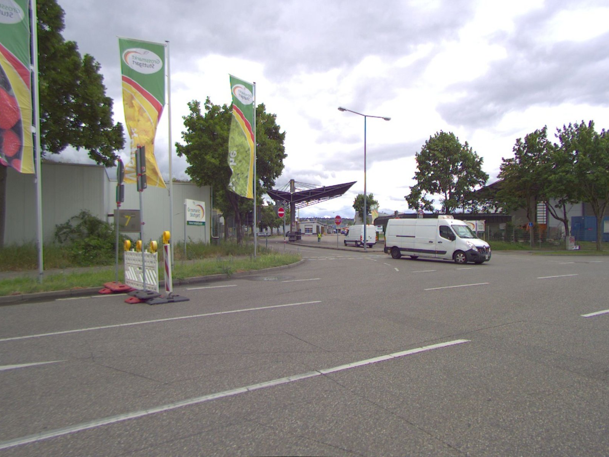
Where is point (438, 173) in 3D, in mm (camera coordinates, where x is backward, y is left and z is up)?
(-46561, -16391, 6484)

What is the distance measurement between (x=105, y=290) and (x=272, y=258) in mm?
8057

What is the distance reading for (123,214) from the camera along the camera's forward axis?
1932cm

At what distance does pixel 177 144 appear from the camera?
2223 cm

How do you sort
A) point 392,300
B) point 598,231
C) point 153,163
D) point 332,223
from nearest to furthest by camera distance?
point 392,300
point 153,163
point 332,223
point 598,231

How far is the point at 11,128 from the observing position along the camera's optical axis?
9.78m

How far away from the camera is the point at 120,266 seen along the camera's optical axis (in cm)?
1225

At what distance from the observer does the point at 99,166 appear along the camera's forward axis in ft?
57.4

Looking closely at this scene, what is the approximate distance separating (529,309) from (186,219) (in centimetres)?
1619

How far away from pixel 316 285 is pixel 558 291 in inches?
235

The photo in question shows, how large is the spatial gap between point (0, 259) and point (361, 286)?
12.2 metres

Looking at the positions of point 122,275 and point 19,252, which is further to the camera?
point 19,252

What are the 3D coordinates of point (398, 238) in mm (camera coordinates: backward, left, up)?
(-23119, -5735, -574)

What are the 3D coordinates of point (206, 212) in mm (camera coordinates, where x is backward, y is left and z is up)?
(-24533, 6450, 992)

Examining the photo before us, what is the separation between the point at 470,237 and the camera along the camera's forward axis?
19940 mm

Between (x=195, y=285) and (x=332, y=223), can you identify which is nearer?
(x=195, y=285)

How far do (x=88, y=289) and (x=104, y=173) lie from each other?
1274 cm

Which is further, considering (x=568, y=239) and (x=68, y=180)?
(x=568, y=239)

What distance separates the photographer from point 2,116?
957cm

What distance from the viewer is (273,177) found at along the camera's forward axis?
85.9ft

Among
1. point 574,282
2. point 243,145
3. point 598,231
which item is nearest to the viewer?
point 574,282

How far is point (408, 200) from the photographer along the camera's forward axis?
157 feet

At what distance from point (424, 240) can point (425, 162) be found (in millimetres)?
26712
